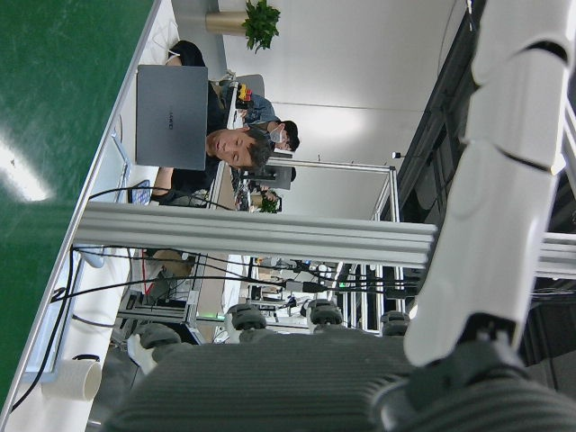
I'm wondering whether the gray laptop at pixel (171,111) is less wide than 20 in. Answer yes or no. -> yes
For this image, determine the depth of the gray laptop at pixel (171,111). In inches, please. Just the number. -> 51.2
